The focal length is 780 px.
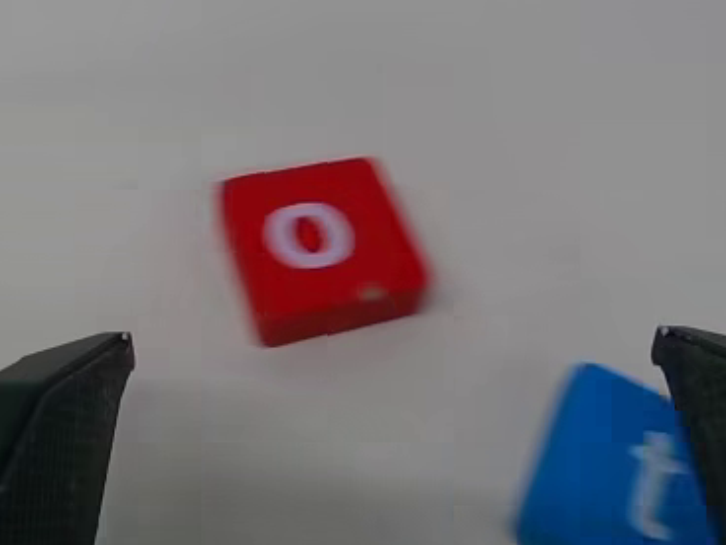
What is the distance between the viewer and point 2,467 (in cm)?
6.3

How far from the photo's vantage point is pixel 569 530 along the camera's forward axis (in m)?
0.106

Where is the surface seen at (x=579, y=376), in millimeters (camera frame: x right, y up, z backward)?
(33, -16, -121)

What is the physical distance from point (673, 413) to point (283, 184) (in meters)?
0.071

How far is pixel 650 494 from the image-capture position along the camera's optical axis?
10.9cm

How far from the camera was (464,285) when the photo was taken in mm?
142

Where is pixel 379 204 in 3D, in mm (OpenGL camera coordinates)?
(3, 12, -134)

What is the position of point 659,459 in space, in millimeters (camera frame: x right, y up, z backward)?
(42, -26, -113)

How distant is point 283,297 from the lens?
0.393ft

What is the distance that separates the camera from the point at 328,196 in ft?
0.436

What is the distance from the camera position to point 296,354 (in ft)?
0.416

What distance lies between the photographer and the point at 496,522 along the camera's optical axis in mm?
115

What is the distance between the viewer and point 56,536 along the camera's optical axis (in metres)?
0.072

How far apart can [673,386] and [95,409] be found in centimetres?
7.0
